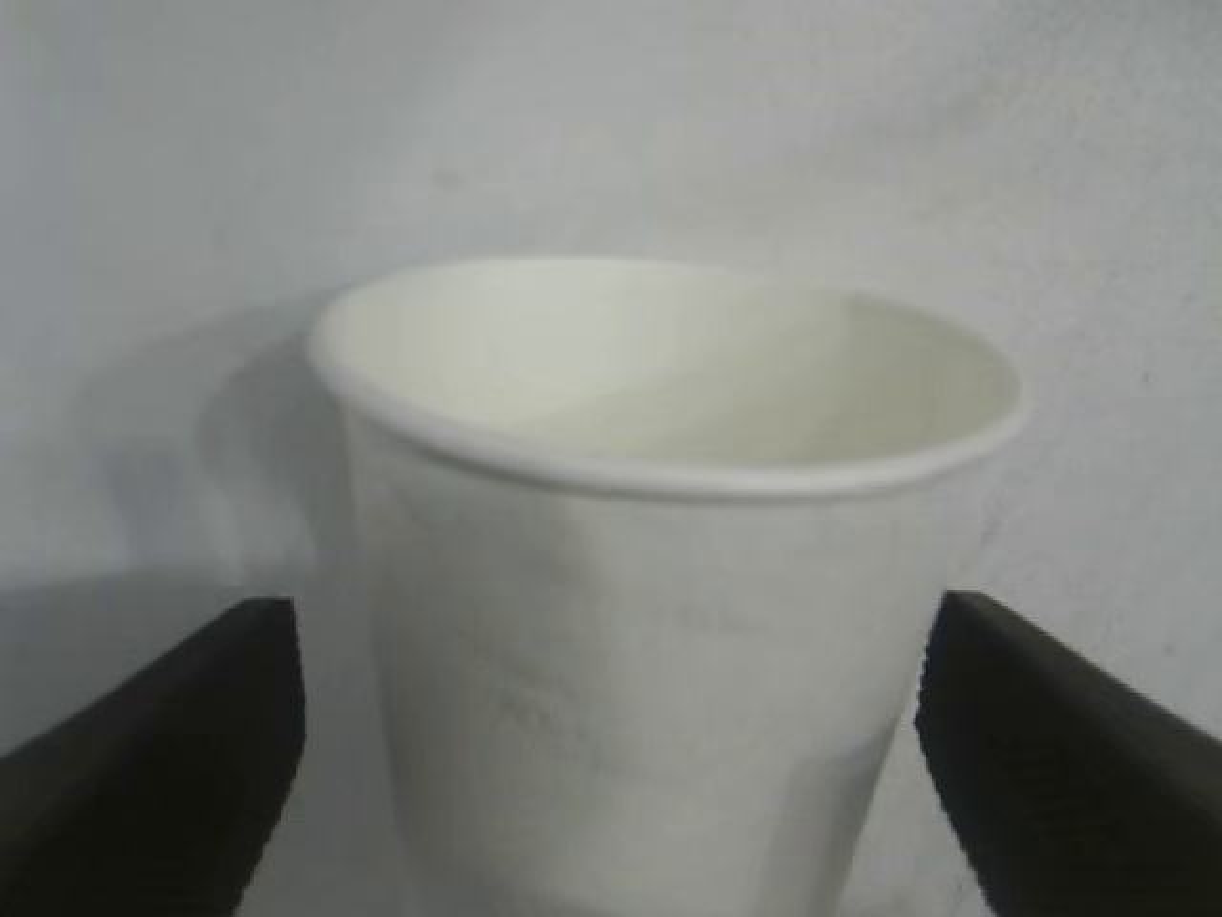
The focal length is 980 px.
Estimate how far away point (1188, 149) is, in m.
0.126
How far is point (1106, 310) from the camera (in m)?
0.131
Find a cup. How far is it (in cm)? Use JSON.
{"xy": [669, 497], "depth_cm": 7.0}
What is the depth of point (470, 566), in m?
0.078
